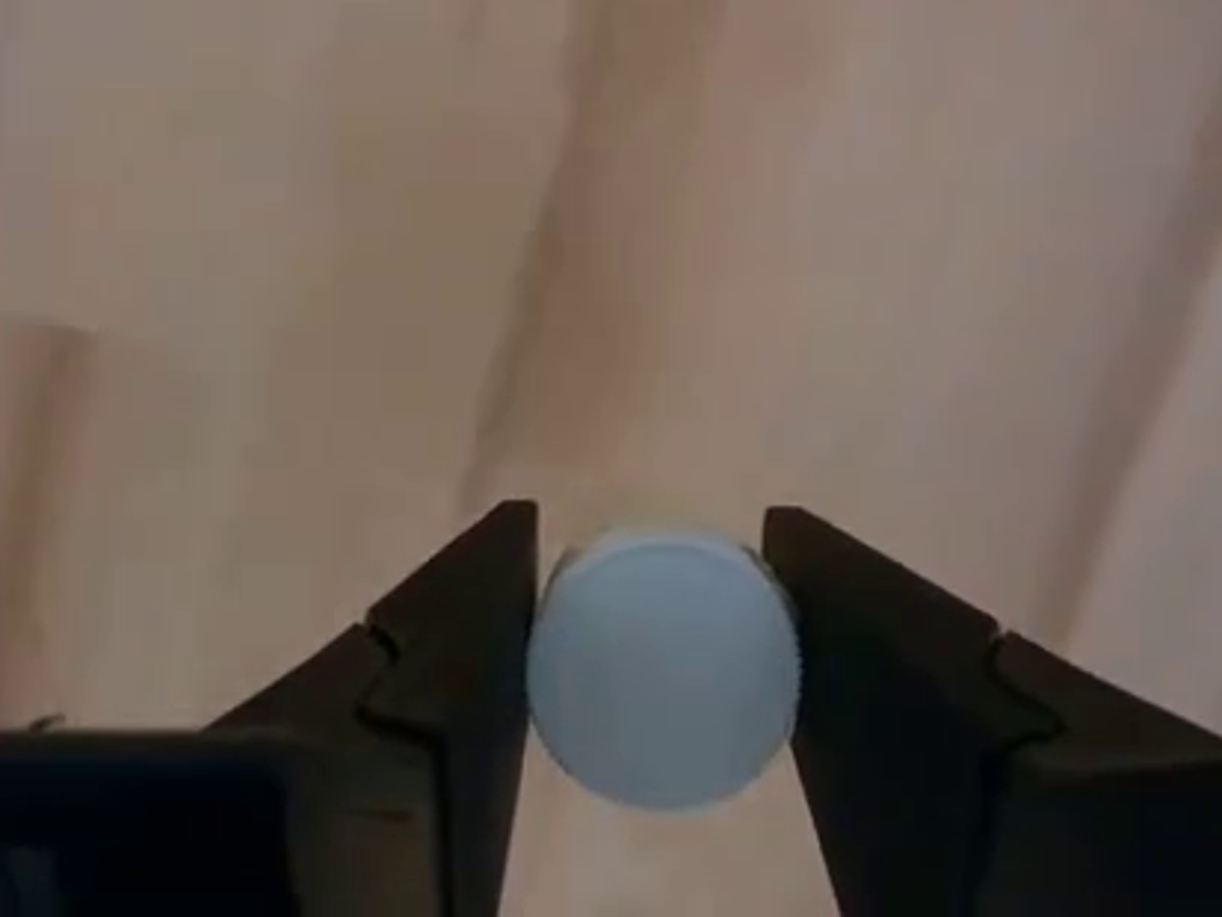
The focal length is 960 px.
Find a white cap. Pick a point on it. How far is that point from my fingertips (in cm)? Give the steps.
Where the fingertips would meet: pixel (667, 562), depth ≈ 11.0 cm
White cap: pixel (667, 655), depth ≈ 9.3 cm
Forward = object depth - fingertip depth = 9.3 - 11.0 = -1.7 cm
Right of the fingertips ≈ -0.2 cm
Down from the fingertips ≈ 0.6 cm
Distance = sqrt(forward^2 + right^2 + down^2) = sqrt((-1.7)^2 + (-0.2)^2 + 0.6^2) = 1.8 cm
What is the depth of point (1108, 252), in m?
0.202
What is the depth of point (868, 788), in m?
0.078
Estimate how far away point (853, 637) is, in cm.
7.9
